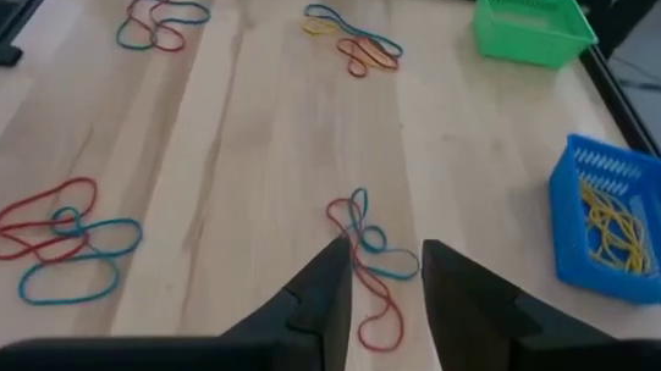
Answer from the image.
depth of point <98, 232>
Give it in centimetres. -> 32.2 centimetres.
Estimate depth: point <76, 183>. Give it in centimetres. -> 34.3 centimetres.
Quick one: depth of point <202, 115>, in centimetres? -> 40.7 centimetres.
